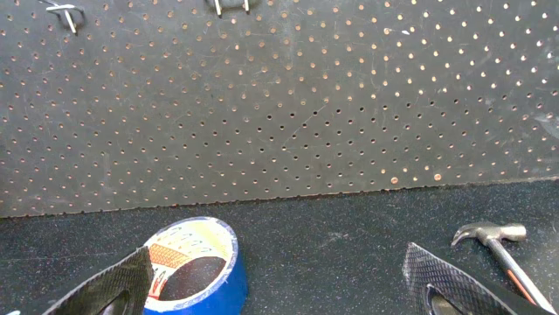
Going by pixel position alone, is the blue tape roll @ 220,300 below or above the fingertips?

In the image, the blue tape roll @ 220,300 is below the fingertips.

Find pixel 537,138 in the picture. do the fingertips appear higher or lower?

The fingertips are lower in the picture.

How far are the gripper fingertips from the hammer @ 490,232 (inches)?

Distance is 10.1 in.

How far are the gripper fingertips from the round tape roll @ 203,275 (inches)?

Distance is 7.9 in.

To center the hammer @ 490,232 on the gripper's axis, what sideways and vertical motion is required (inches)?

It's 7.6 in right and 4.3 in down in the gripper's frame.

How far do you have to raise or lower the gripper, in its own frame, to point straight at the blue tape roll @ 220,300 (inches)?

The gripper should go 4.4 in down.

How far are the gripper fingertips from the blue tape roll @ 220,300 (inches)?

Distance is 5.3 in.

